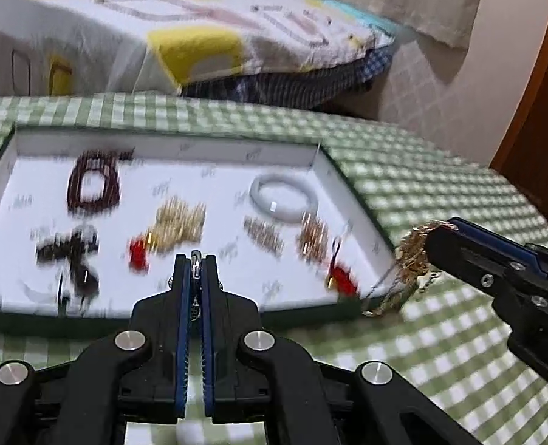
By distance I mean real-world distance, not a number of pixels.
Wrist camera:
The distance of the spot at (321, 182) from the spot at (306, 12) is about 107.1 cm.
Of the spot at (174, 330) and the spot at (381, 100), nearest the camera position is the spot at (174, 330).
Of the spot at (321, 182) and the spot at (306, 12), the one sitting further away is the spot at (306, 12).
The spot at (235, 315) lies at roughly 9.4 cm from the camera.
